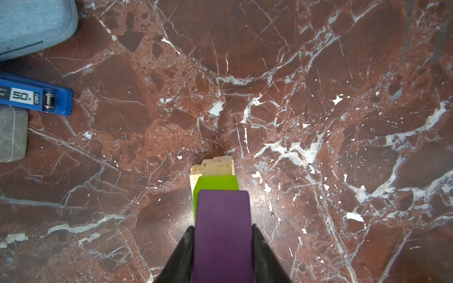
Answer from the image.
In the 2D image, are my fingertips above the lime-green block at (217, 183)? no
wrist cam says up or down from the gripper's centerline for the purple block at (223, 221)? up
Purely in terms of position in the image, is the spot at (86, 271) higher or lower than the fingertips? lower
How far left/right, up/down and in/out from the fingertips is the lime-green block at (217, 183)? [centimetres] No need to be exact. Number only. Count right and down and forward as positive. [0, -1, 3]
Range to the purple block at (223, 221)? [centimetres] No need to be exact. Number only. 8
